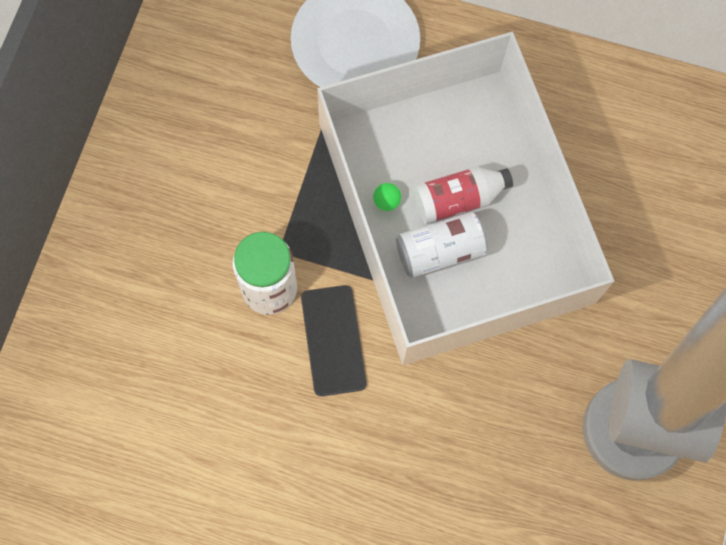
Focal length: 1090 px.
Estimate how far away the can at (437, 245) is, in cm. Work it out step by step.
Real span ≈ 12.7 cm
Edge pixels: (400, 257), (485, 231)
Span in pixels = √((485 − 400)² + (257 − 231)²) = 89 px
Depth = focal length × real span / span in pixels = 1090 × 12.7 / 89 = 155.5 cm
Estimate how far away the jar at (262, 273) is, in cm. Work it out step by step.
Real span ≈ 8.0 cm
Edge pixels: (237, 282), (293, 263)
Span in pixels = √((293 − 237)² + (282 − 263)²) = 59 px
Depth = focal length × real span / span in pixels = 1090 × 8.0 / 59 = 147.8 cm
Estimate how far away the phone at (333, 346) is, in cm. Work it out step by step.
Real span ≈ 15.6 cm
Edge pixels: (325, 288), (341, 393)
Span in pixels = √((341 − 325)² + (393 − 288)²) = 106 px
Depth = focal length × real span / span in pixels = 1090 × 15.6 / 106 = 160.4 cm
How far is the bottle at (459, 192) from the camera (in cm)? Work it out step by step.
Real span ≈ 14.7 cm
Edge pixels: (416, 206), (511, 176)
Span in pixels = √((511 − 416)² + (206 − 176)²) = 100 px
Depth = focal length × real span / span in pixels = 1090 × 14.7 / 100 = 160.2 cm
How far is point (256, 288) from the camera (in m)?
1.47
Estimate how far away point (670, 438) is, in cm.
134.5
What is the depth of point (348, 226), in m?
1.63
